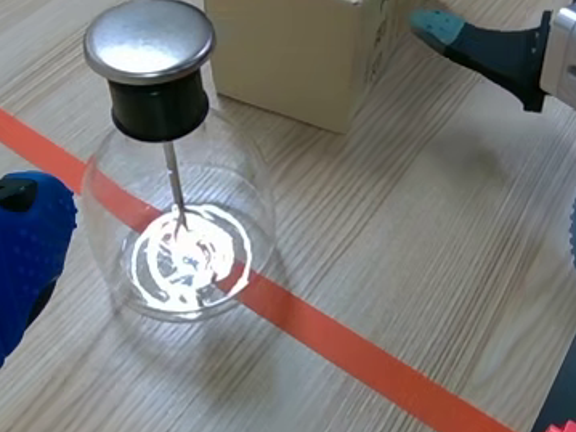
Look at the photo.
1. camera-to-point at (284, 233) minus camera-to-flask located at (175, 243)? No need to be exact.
3 inches more distance.
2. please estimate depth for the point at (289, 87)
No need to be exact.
15 inches from the camera.
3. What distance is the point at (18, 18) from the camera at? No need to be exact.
I'd estimate 19 inches.
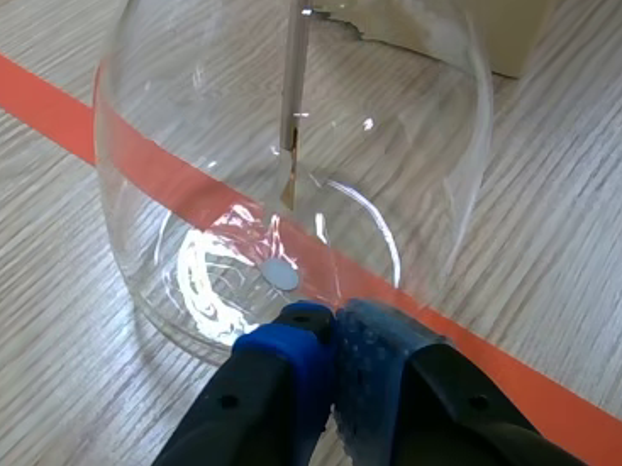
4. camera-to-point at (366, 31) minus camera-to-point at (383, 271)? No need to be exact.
3 inches more distance.
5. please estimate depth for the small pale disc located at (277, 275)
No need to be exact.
8 inches from the camera.
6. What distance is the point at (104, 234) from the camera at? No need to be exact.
I'd estimate 8 inches.
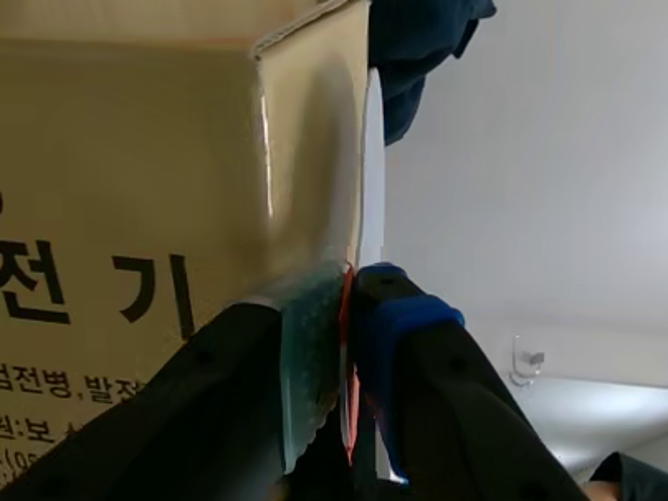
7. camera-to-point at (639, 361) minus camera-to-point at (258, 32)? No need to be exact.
89 inches more distance.
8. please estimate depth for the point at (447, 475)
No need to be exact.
3 inches from the camera.
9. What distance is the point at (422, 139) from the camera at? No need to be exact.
I'd estimate 62 inches.
